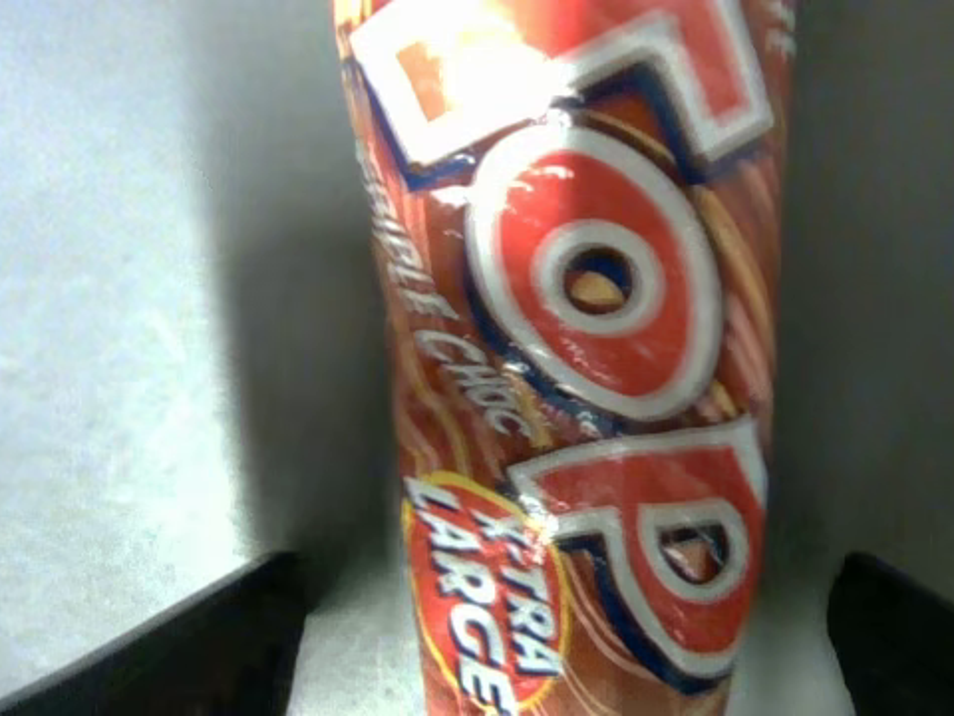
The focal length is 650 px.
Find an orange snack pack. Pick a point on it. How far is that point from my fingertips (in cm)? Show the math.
Where the fingertips would meet: at (557, 587), depth ≈ 9.5 cm
Orange snack pack: at (569, 120), depth ≈ 5.7 cm
Forward = object depth - fingertip depth = 5.7 - 9.5 = -3.8 cm
Right of the fingertips ≈ 0.1 cm
Down from the fingertips ≈ -5.5 cm
Total distance = √(forward² + right² + down²) = √((-3.8)² + 0.1² + (-5.5)²) = 6.7 cm
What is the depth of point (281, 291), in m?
0.085
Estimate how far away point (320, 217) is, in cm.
8.3
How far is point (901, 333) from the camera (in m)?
0.091
